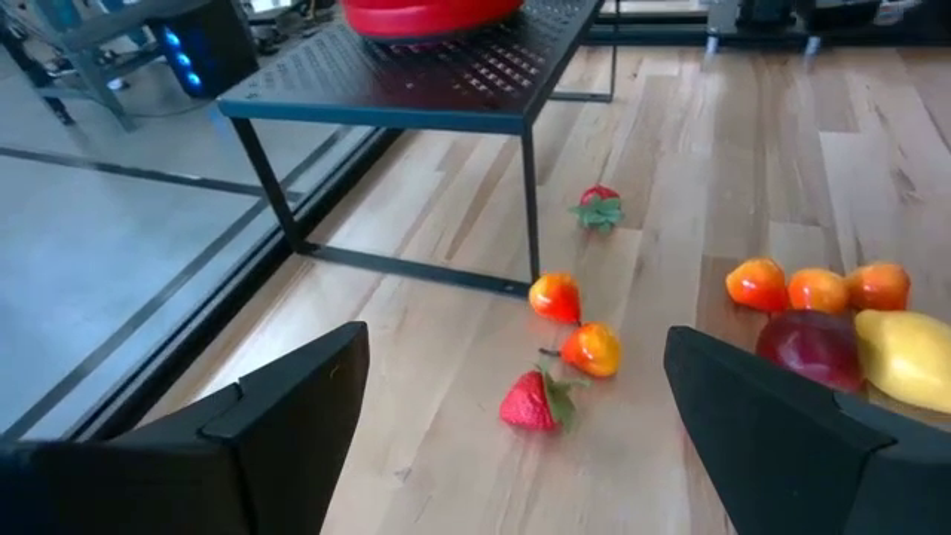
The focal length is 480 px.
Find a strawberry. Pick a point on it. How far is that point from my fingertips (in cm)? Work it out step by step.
Where the fingertips would meet: at (523, 355), depth: about 11.0 cm
Strawberry: at (537, 407), depth: about 25.3 cm
Forward = object depth - fingertip depth = 25.3 - 11.0 = 14.3 cm
Right of the fingertips: about 2.1 cm
Down from the fingertips: about 5.3 cm
Distance = sqrt(forward^2 + right^2 + down^2) = sqrt(14.3^2 + 2.1^2 + 5.3^2) = 15.4 cm
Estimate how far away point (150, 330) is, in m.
1.553
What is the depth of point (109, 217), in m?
2.107
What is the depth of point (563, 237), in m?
0.383
